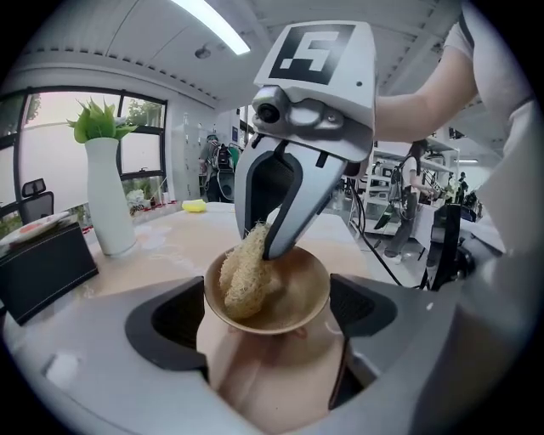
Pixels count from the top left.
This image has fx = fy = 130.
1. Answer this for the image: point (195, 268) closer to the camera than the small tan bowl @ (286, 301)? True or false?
false
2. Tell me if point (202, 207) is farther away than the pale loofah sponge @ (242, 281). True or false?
true
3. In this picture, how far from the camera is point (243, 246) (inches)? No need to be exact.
Looks like 5 inches.
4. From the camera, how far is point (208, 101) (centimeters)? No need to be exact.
236 centimeters from the camera.
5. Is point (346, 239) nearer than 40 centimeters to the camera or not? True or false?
true
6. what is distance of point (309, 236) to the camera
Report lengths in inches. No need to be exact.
Roughly 12 inches from the viewpoint.
